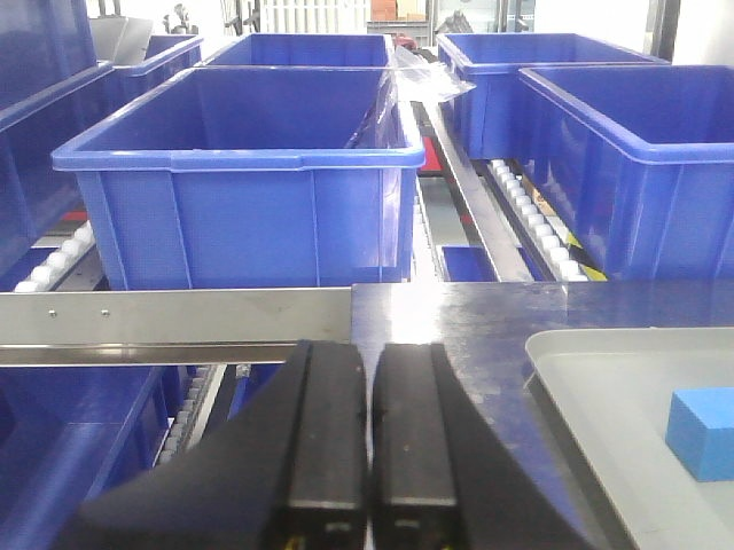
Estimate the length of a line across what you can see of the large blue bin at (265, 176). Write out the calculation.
Actual span ≈ 31.7 cm
Edge pixels: (78, 180), (414, 174)
Span in the image = √((414 - 78)² + (180 - 174)²) = 336 px
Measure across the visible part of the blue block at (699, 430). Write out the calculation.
Actual span ≈ 4.9 cm
Edge pixels: (699, 389), (699, 481)
Span in the image = 481 - 389 = 92 px
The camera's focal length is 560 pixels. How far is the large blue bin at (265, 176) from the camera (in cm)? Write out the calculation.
Depth = focal length · actual span / span in the image = 560 · 31.7 / 336 = 52.8 cm
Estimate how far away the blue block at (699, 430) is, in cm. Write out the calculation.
Depth = focal length · actual span / span in the image = 560 · 4.9 / 92 = 29.8 cm
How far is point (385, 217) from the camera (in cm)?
56.5
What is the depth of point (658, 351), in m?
0.42
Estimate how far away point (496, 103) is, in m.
0.97
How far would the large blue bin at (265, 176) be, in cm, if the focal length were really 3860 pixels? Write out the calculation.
Depth = focal length · actual span / span in the image = 3860 · 31.7 / 336 = 364.2 cm
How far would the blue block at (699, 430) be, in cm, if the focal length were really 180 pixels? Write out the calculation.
Depth = focal length · actual span / span in the image = 180 · 4.9 / 92 = 9.6 cm
